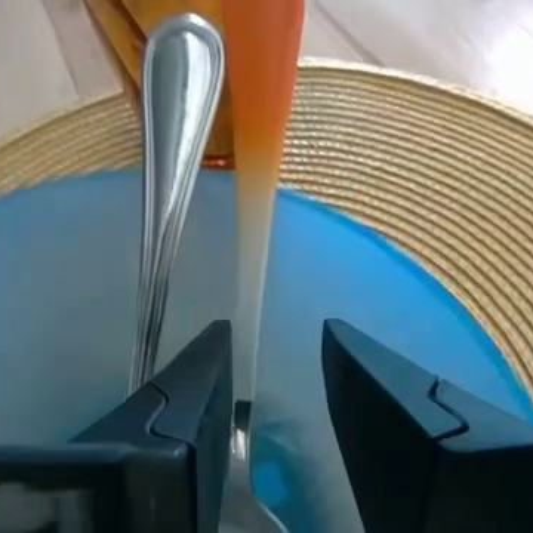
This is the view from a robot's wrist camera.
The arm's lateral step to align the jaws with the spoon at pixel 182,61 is 2.5 centimetres left.
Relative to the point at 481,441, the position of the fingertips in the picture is higher.
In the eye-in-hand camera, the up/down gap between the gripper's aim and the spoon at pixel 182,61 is 6.0 centimetres up.
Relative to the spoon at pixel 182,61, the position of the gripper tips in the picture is lower.
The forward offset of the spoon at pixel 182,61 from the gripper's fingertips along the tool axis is 3.0 centimetres.
